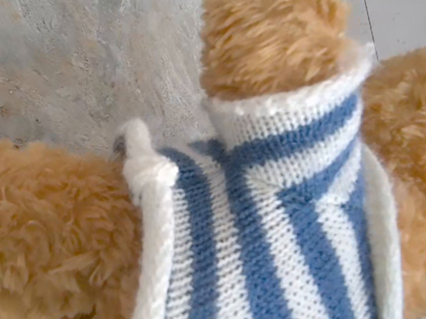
depth of the blue-and-white striped knitted shirt near [261, 273]
Measure in centimeters. Answer in JSON.
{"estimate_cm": 11.1}
Along the viewing direction, how far away is point [227, 3]? Measure in centimeters. Answer in JSON.
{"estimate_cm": 12.7}
Based on this photo, what's the distance between point [8, 156] and the blue-and-white striped knitted shirt near [261, 273]? Measure in centimeters. Answer in JSON.
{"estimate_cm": 8.3}
Estimate the camera's range to point [8, 156]. Measure in centimeters. Answer in JSON.
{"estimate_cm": 12.1}
Does point [296, 18] fall at a range of less than 8.6 cm from the camera? Answer in JSON.
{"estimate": false}
